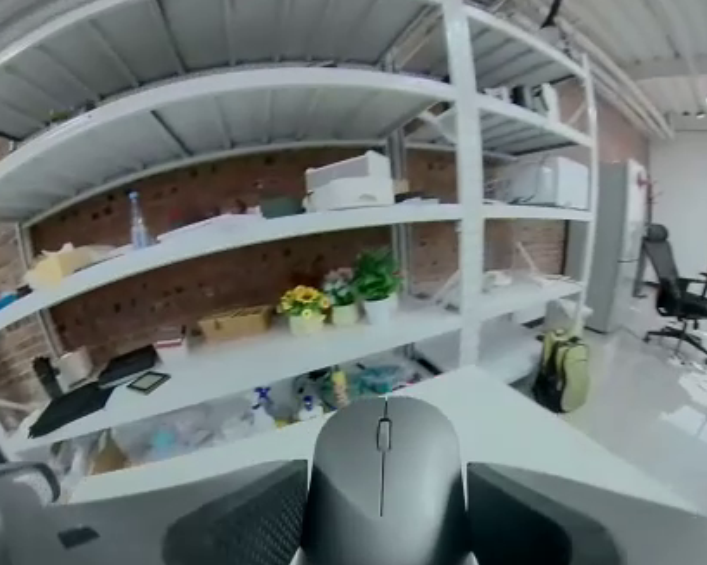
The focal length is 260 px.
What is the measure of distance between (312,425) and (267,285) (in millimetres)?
1118

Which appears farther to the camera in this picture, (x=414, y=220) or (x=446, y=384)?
(x=414, y=220)

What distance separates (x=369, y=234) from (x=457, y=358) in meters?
0.890

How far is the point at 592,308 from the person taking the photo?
177.4cm

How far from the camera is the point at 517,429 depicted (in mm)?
230

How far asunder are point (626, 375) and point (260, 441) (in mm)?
2167

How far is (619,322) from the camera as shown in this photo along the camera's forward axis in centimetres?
173.3

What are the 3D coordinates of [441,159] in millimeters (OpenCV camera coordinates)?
(520, -775, 1530)

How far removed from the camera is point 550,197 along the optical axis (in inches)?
43.12

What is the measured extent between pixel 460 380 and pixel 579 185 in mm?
1468

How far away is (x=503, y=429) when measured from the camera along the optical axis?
0.236 meters

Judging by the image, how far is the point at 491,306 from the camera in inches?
40.91

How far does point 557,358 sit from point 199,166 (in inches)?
78.73

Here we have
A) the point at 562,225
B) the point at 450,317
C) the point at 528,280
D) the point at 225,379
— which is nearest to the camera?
the point at 225,379

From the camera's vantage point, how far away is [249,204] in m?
1.266

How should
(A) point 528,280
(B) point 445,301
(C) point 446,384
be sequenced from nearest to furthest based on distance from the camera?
(C) point 446,384 → (B) point 445,301 → (A) point 528,280

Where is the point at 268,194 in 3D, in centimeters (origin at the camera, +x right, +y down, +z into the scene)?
(-41.7, -43.7, 128.5)

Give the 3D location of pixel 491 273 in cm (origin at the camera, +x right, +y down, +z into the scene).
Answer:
(69.1, -6.2, 121.5)

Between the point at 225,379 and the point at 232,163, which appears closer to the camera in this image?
the point at 225,379

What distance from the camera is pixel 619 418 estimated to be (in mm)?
848

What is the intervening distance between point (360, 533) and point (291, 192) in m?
1.401

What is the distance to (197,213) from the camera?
1193mm

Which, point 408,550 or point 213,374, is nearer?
point 408,550
